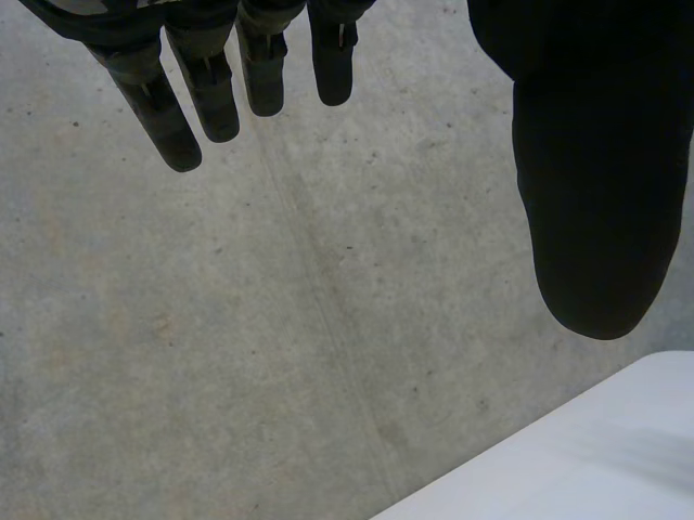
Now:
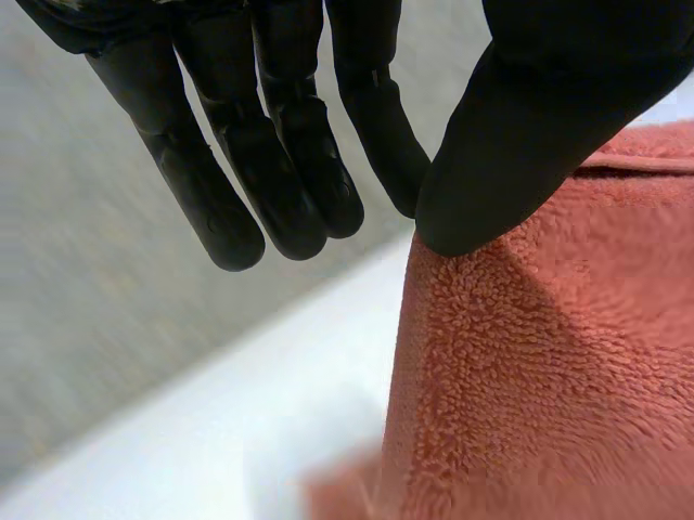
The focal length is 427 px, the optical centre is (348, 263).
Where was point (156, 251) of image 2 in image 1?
[220, 486]
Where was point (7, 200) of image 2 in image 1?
[119, 436]
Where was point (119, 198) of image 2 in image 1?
[201, 438]
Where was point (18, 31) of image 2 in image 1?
[162, 312]
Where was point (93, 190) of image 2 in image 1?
[183, 430]
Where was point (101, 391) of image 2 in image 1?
out of view
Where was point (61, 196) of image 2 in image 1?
[158, 434]
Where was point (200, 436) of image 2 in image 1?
out of view
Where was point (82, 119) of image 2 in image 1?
[188, 374]
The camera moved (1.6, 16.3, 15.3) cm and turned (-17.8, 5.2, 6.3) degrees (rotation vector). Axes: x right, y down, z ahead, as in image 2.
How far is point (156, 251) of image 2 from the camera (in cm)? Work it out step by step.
In image 1: (220, 486)
Lens distortion: small
Corrected for the turn = (220, 486) rotated by (17.8, -5.2, -6.3) degrees = (209, 354)
Parallax in y = 354 - 251 = 103 px
Pixels from centre = 354 - 263 = 91 px
Depth = (focal length * move down - pixels from centre * move ahead) / parallax = (427 * 16.3 - 91 * 15.3) / 103 = (6960.1 - 1392.3) / 103 = 5567.8 / 103 = 54.1 cm
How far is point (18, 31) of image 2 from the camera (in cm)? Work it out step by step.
In image 1: (162, 312)
Lens distortion: small
Corrected for the turn = (162, 312) rotated by (17.8, -5.2, -6.3) degrees = (112, 201)
Parallax in y = 201 - 31 = 170 px
Pixels from centre = 201 - 263 = -62 px
Depth = (focal length * move down - pixels from centre * move ahead) / parallax = (427 * 16.3 - (-62) * 15.3) / 170 = (6960.1 - (-948.6)) / 170 = 7908.7 / 170 = 46.5 cm
